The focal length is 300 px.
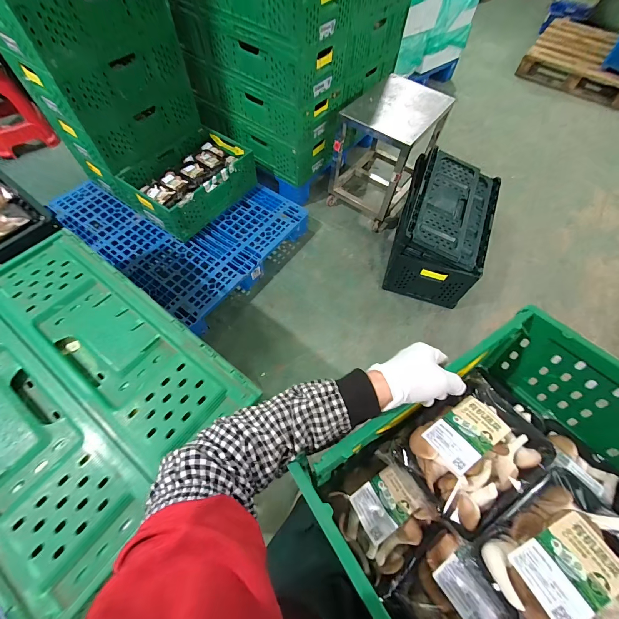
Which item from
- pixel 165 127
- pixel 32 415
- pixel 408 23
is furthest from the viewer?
pixel 408 23

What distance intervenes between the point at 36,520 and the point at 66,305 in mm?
358

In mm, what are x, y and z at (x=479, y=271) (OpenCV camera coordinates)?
(762, -172, 1331)

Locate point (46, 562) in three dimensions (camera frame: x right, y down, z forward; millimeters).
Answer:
(-342, 330, 386)

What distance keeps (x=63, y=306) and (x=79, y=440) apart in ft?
0.885

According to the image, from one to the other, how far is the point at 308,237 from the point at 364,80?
3.004ft

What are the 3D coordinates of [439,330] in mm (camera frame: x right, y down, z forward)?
(683, 112, 1556)

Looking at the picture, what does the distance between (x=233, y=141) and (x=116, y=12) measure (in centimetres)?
66.2

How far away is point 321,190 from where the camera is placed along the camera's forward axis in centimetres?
193.5

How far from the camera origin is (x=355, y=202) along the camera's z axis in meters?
1.866

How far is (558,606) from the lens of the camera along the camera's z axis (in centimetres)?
24.5

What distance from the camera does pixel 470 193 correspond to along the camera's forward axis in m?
1.434

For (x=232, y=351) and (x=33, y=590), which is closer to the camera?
(x=33, y=590)

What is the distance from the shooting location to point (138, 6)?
1146mm

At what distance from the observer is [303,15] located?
3.596 ft

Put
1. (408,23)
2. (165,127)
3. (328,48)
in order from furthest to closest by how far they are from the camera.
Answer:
(408,23) → (165,127) → (328,48)

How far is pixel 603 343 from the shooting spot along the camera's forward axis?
1552 millimetres

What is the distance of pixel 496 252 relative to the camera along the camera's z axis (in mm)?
1752

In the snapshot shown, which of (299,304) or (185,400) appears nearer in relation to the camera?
(185,400)

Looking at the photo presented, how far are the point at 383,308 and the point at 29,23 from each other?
5.586 ft

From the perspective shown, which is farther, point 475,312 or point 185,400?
point 475,312

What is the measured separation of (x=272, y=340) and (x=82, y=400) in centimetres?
100.1

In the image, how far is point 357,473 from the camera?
38.2cm
